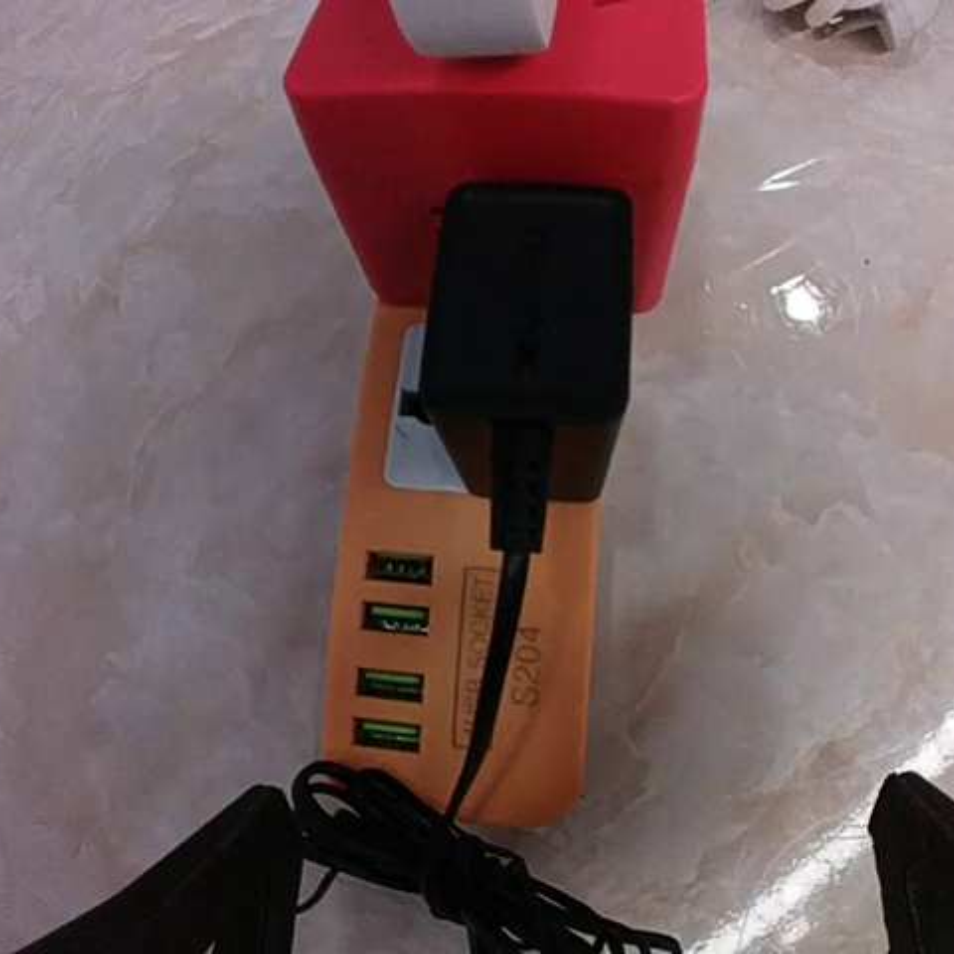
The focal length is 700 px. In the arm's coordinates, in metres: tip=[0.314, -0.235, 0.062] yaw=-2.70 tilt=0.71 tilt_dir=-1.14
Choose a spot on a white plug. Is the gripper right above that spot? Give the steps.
White plug: pixel (905, 28)
Where the gripper would land: (581, 794)
Gap right in the image ≈ 0.113 m
Gap up in the image ≈ 0.213 m
Image right, in the arm's axes = (cos(yaw), sin(yaw)) = (cos(-2.70), sin(-2.70)) = (-0.904, -0.427)
Image up, in the arm's axes = (-sin(yaw), cos(yaw)) = (0.427, -0.904)
Move = gap right · image right + gap up · image up = 0.113 · (-0.904, -0.427) + 0.213 · (0.427, -0.904) = (-0.011, -0.241) m
New position = tip + move = (0.314, -0.235) + (-0.011, -0.241) = (0.303, -0.476) m
Distance to move = √((-0.011)² + (-0.241)²) = 0.241 m
Lined up (within 0.02 m)? 0.241 ≥ 0.02, so no
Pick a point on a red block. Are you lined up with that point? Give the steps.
Red block: pixel (402, 128)
Where the gripper would land: (581, 794)
Gap right in the image ≈ -0.024 m
Gap up in the image ≈ 0.095 m
Image right, in the arm's axes = (cos(yaw), sin(yaw)) = (cos(-2.70), sin(-2.70)) = (-0.904, -0.427)
Image up, in the arm's axes = (-sin(yaw), cos(yaw)) = (0.427, -0.904)
Move = gap right · image right + gap up · image up = -0.024 · (-0.904, -0.427) + 0.095 · (0.427, -0.904) = (0.062, -0.076) m
New position = tip + move = (0.314, -0.235) + (0.062, -0.076) = (0.376, -0.311) m
Distance to move = √(0.062² + (-0.076)²) = 0.098 m
Lined up (within 0.02 m)? 0.098 ≥ 0.02, so no
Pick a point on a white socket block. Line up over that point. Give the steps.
White socket block: pixel (442, 28)
Where the gripper would land: (581, 794)
Gap right in the image ≈ -0.015 m
Gap up in the image ≈ 0.095 m
Image right, in the arm's axes = (cos(yaw), sin(yaw)) = (cos(-2.70), sin(-2.70)) = (-0.904, -0.427)
Image up, in the arm's axes = (-sin(yaw), cos(yaw)) = (0.427, -0.904)
Move = gap right · image right + gap up · image up = -0.015 · (-0.904, -0.427) + 0.095 · (0.427, -0.904) = (0.054, -0.079) m
New position = tip + move = (0.314, -0.235) + (0.054, -0.079) = (0.368, -0.314) m
Distance to move = √(0.054² + (-0.079)²) = 0.096 m
Lined up already (within 0.02 m)? 0.096 ≥ 0.02, so no
